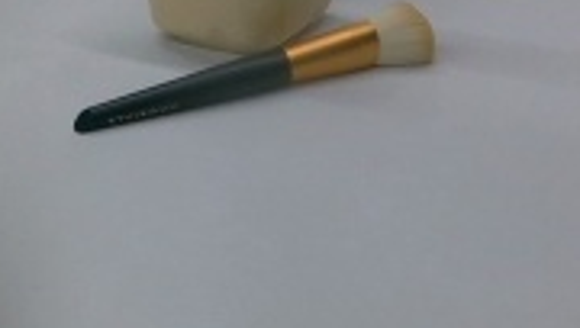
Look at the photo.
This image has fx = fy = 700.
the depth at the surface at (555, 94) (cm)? 31.5 cm
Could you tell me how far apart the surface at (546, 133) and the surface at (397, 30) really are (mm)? 85 mm
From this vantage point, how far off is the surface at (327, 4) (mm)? 384 mm
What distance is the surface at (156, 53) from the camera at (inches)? 14.2 in
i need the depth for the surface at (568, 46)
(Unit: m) 0.357 m
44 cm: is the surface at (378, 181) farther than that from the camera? no
